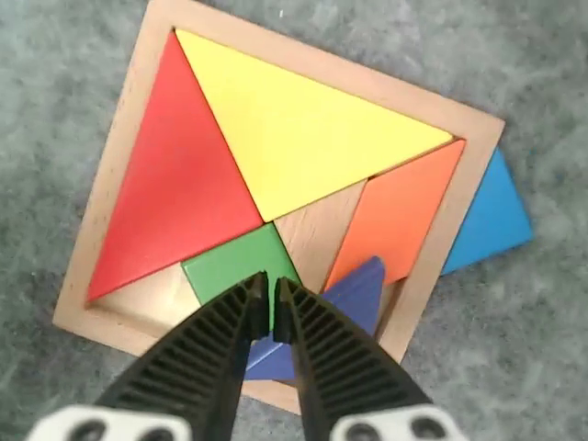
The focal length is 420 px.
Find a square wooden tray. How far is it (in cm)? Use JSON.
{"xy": [368, 84], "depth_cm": 13.5}
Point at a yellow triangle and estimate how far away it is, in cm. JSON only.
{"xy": [294, 139], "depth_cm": 13.8}
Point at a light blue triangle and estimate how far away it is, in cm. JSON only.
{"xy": [487, 221], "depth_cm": 14.0}
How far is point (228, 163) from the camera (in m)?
0.14
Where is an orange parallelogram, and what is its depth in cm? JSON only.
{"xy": [404, 215], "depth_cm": 14.0}
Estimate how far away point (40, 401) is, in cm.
16.3
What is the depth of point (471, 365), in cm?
15.6
